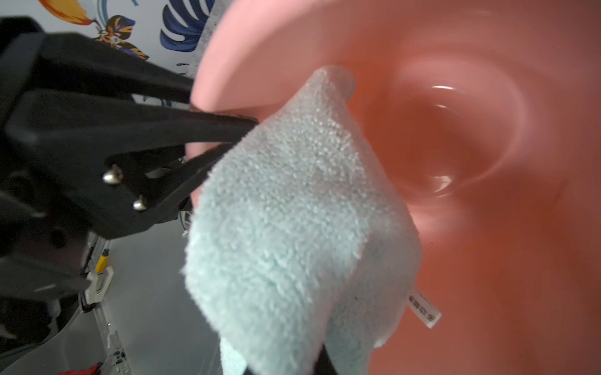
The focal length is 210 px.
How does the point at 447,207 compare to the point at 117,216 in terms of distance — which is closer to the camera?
the point at 117,216

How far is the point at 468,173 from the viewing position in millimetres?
159

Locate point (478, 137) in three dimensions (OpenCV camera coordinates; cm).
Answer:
(12.7, -2.9, 14.3)

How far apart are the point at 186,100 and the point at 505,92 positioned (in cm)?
17.0

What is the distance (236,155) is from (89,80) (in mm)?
78

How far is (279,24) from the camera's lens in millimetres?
68

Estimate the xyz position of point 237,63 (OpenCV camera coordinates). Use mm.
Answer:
(-21, -43, 80)

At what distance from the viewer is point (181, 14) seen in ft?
1.675

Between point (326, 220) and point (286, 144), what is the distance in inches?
1.01

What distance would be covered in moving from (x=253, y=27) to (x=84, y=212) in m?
0.098

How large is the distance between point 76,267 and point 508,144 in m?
0.243

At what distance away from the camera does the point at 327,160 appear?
2.59 inches

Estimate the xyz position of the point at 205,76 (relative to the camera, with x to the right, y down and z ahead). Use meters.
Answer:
(-0.035, -0.041, 0.085)

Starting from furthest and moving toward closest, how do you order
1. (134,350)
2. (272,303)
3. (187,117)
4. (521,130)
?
(134,350)
(521,130)
(187,117)
(272,303)

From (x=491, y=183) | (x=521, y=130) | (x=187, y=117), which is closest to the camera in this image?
(x=187, y=117)

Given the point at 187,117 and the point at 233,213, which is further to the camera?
the point at 187,117

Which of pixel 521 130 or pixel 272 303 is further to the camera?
pixel 521 130

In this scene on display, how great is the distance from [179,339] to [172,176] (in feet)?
1.541

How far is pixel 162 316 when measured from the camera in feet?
1.509

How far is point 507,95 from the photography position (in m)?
0.118

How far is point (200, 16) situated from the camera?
0.539 m

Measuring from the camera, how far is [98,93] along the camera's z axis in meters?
0.090

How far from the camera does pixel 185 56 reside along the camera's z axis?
0.565m
